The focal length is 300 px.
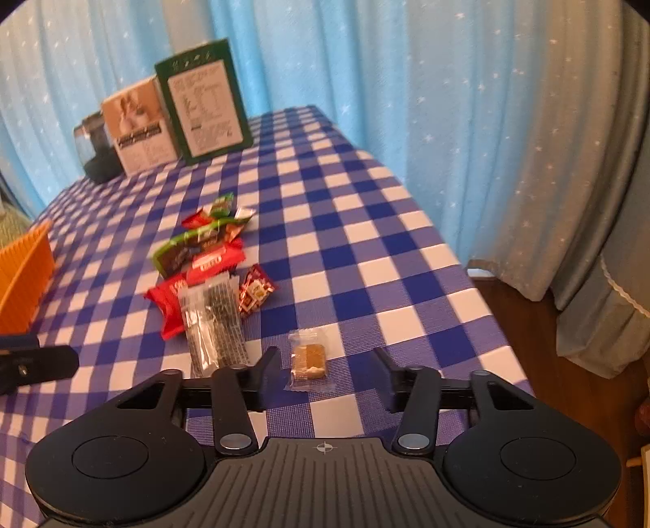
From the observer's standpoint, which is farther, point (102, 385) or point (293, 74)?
point (293, 74)

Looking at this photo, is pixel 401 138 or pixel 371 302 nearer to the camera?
pixel 371 302

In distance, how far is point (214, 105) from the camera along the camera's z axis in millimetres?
414

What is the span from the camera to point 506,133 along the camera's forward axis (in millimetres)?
698

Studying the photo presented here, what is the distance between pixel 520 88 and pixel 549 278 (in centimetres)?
72.3

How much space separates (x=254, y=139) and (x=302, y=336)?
17.56 inches

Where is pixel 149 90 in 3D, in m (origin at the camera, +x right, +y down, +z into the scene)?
(-0.328, -0.359, 0.417)

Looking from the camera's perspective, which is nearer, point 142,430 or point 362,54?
point 142,430

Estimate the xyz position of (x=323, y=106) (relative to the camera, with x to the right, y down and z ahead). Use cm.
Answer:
(-0.2, -45.3, 69.5)

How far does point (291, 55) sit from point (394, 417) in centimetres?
75.9

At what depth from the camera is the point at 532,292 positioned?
3.404 ft

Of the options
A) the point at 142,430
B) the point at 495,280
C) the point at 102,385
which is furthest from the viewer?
the point at 495,280

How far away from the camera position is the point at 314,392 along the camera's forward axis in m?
0.181

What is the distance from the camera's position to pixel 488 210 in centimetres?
91.5

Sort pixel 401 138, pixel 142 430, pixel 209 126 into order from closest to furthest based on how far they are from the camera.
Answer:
pixel 142 430
pixel 209 126
pixel 401 138

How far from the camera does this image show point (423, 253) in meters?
0.252

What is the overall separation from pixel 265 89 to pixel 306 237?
1.997 ft

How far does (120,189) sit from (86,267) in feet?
0.803

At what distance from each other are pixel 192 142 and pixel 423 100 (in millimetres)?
570

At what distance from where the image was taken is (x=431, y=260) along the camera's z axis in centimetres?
24.5

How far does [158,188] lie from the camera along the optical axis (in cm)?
43.4

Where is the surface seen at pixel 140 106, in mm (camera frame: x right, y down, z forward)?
(-352, -337, 434)

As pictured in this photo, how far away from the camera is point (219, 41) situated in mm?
340
